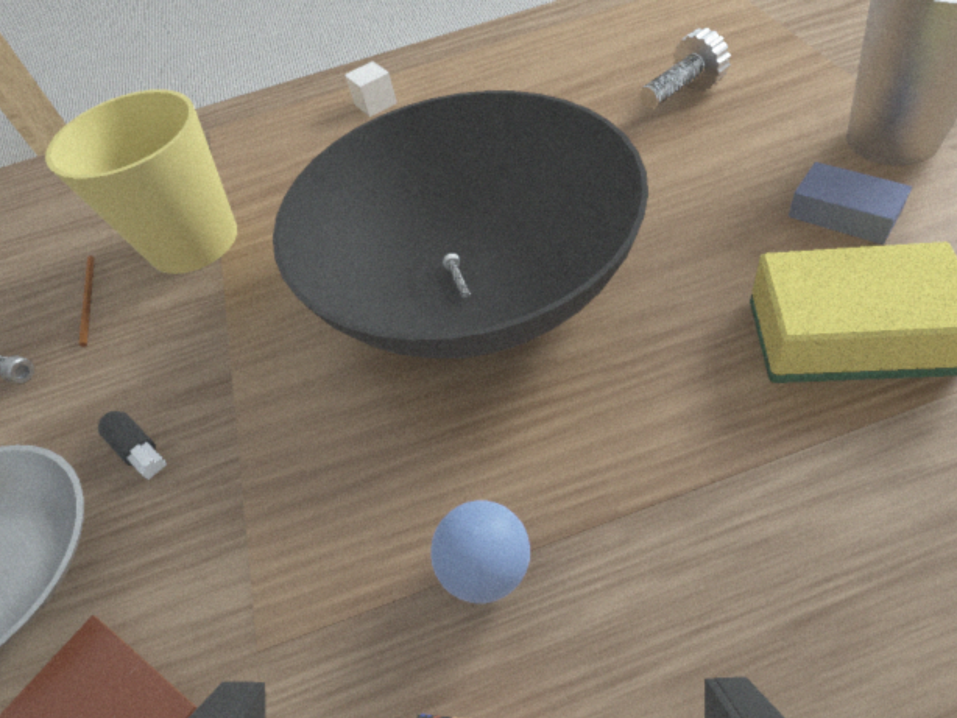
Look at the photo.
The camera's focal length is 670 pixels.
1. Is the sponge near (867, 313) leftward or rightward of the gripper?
right
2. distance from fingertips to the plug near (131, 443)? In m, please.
roughly 0.266 m
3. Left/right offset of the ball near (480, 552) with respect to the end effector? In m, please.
0.002 m to the left
